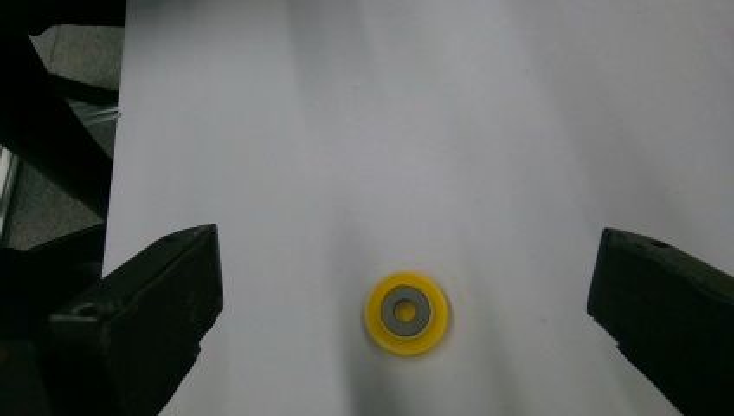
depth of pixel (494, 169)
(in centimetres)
16.4 cm

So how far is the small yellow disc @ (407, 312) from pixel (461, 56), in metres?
0.132 m

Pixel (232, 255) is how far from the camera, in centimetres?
16.2 cm

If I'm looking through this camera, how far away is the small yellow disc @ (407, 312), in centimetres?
13.9 cm

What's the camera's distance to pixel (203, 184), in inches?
7.0 in

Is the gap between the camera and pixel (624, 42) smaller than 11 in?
Yep

